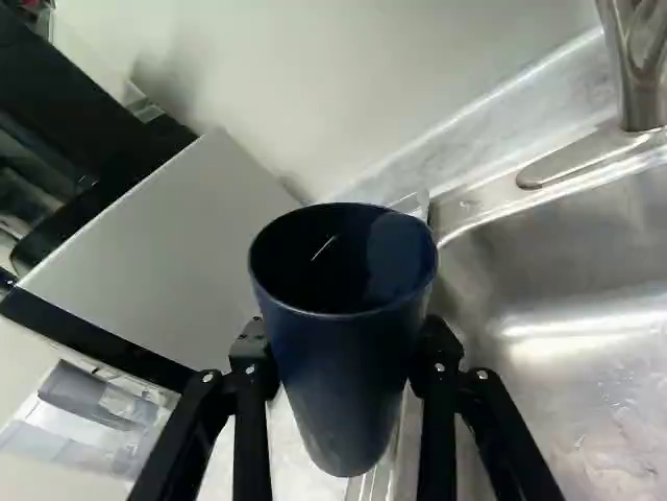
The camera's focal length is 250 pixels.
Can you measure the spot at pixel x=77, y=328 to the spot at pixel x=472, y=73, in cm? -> 55.9 centimeters
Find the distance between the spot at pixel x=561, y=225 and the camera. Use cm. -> 29.6 centimeters
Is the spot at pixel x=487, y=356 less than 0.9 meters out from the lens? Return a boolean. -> True
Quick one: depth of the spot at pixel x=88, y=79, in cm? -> 33.1 centimeters
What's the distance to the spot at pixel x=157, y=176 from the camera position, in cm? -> 33.5 centimeters
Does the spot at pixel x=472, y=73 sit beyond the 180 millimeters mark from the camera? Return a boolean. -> True
